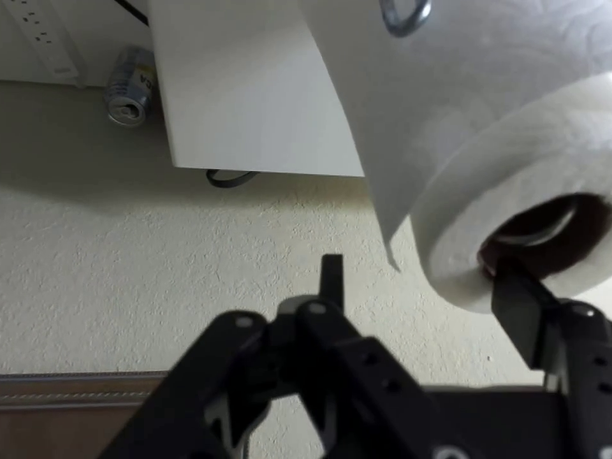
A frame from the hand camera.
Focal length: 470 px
depth order the roll seen at 480,108 vs the spot at pixel 192,274 - farther = The spot at pixel 192,274.
the spot at pixel 593,71 depth from viewpoint = 11.5 cm.
far object the spot at pixel 2,275 vs the spot at pixel 126,440 = The spot at pixel 2,275.
farther from camera (the spot at pixel 314,213 vs the spot at pixel 533,403) = The spot at pixel 314,213.
depth at the spot at pixel 336,426 = 10.1 cm.
